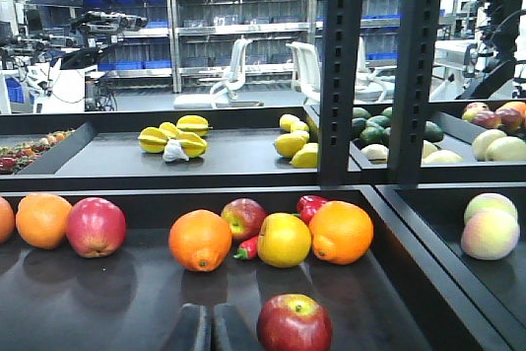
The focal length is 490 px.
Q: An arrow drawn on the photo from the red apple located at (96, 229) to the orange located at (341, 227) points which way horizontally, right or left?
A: right
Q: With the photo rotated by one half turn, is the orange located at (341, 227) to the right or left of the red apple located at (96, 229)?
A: left
